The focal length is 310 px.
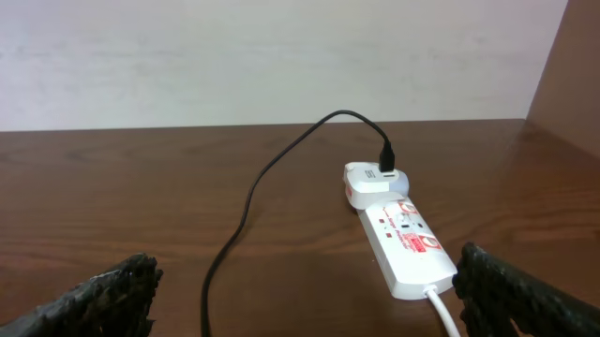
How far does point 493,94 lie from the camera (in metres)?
0.643

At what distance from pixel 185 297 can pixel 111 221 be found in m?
0.159

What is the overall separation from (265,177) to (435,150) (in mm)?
307

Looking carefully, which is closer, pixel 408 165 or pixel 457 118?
pixel 408 165

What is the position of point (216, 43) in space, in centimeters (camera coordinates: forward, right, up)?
(53.8, -14.4, 22.0)

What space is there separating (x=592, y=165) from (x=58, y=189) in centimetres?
82.7

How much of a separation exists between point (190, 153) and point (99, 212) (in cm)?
17.1

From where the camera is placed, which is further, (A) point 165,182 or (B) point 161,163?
(B) point 161,163

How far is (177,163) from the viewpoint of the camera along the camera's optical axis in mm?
486

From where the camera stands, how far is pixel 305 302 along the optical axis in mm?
273

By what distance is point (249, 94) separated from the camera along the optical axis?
59.0 centimetres

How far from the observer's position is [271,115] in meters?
0.617

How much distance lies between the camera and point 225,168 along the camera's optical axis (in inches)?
18.74

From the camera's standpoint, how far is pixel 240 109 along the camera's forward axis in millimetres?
603

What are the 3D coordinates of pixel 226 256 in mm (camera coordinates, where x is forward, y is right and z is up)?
(319, -74, -94)

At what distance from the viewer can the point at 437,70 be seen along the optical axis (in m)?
0.604

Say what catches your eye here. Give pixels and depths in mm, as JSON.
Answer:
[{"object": "socket", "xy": [403, 242], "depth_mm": 304}]

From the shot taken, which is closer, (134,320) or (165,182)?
(134,320)
